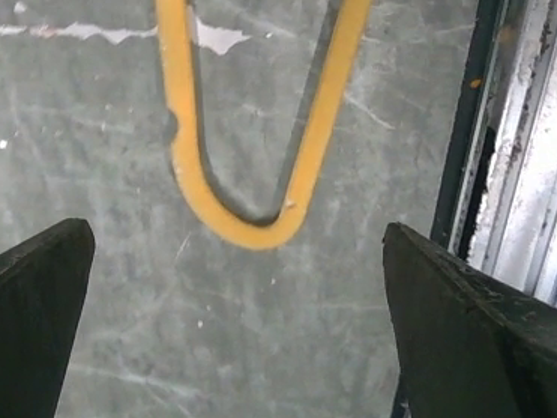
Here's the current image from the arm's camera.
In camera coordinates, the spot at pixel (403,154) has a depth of 286 millimetres.
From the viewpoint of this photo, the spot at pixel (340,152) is 280 millimetres away.
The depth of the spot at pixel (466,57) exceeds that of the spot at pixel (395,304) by 129 millimetres.
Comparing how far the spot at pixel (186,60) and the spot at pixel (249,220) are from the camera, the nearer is the spot at pixel (186,60).
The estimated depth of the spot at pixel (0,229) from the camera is 267 millimetres.
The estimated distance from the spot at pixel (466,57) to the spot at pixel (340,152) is 72 millimetres.
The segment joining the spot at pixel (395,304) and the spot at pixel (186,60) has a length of 148 millimetres.
